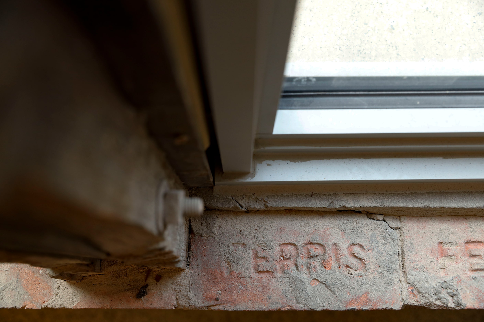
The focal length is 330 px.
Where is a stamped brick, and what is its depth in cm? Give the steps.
Location: (294, 262)
Opposite edges: (191, 260), (397, 264)
Size in pixels = sqrt((397 - 191)^2 + (264 - 260)^2) = 206 px
Actual size: about 20.5 cm
Depth = focal length * actual size / size in pixels = 330 * 20.5 / 206 = 32.8 cm
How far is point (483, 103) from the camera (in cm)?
30.3
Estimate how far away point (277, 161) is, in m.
0.324
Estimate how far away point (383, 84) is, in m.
0.291
